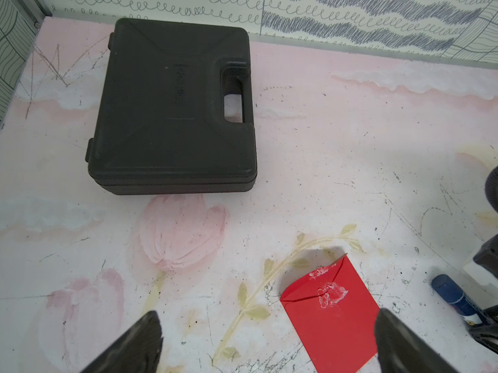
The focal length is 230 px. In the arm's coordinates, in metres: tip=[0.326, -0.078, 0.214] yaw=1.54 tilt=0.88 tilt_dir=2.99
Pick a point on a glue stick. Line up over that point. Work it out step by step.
Glue stick: pixel (452, 295)
Where the gripper would land: (244, 307)
Error right in the image: about 0.271 m
Error up in the image: about 0.010 m
Image right, in the arm's axes = (cos(yaw), sin(yaw)) = (cos(1.54), sin(1.54)) = (0.031, 1.000)
Image up, in the arm's axes = (-sin(yaw), cos(yaw)) = (-1.000, 0.031)
Move = error right * image right + error up * image up = 0.271 * (0.031, 1.000) + 0.010 * (-1.000, 0.031) = (-0.002, 0.271) m
New position = tip + move = (0.326, -0.078) + (-0.002, 0.271) = (0.324, 0.193) m
Distance to move = sqrt((-0.002)^2 + 0.271^2) = 0.271 m
Lined up before the move (within 0.02 m)? 0.271 >= 0.02, so no
